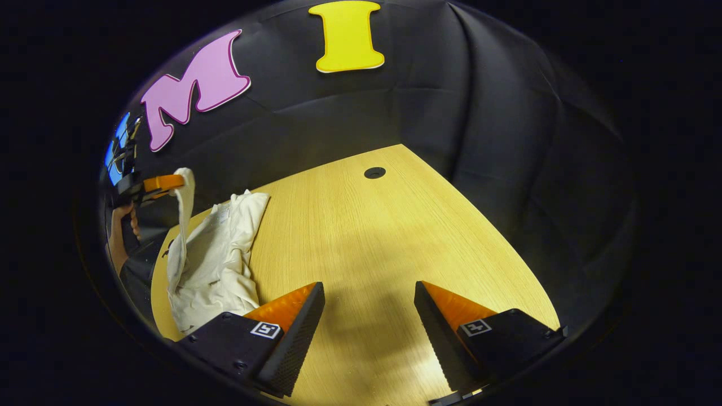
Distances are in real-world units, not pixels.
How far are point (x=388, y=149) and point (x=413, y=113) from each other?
~6.0 inches
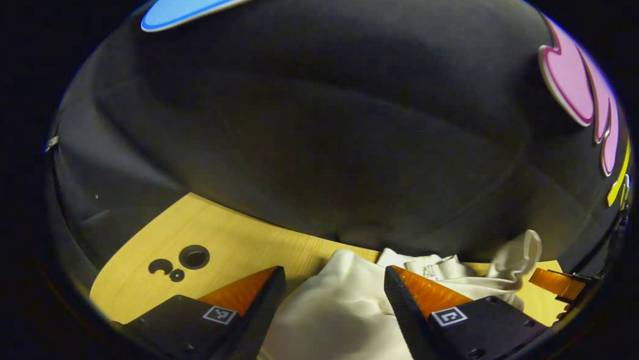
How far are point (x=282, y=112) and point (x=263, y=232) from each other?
~9.3 inches
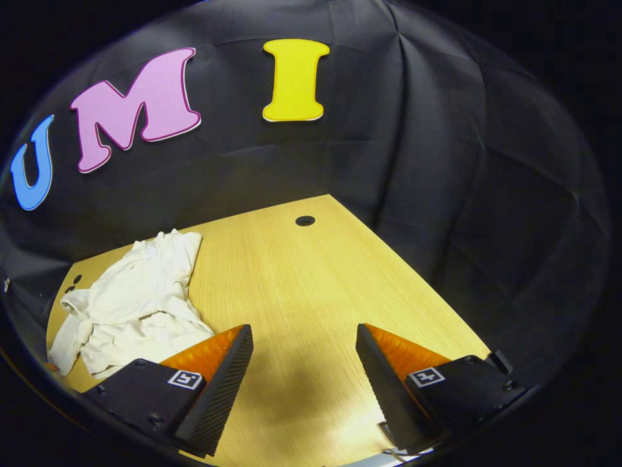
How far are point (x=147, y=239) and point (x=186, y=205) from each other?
~8.3 inches
